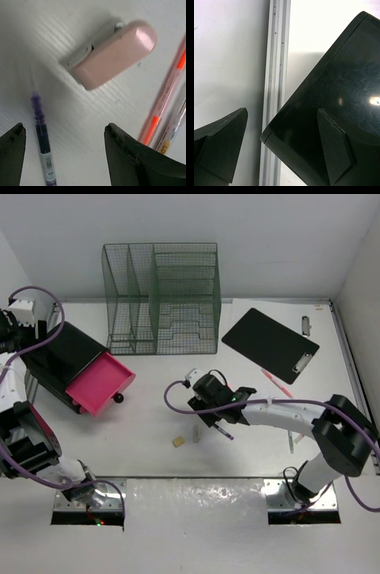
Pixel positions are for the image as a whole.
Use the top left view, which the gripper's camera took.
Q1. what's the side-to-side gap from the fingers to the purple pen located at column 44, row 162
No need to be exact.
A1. Left by 2 cm.

